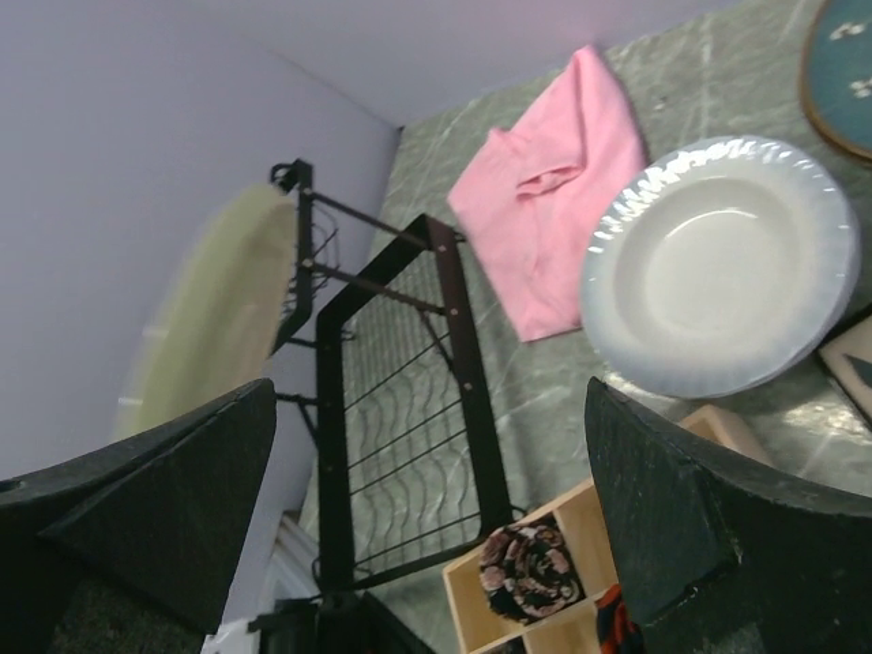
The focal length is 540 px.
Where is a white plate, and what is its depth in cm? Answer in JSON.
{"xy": [722, 262], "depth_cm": 42.6}
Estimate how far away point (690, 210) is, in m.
0.450
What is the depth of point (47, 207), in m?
0.678
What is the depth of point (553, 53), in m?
0.658
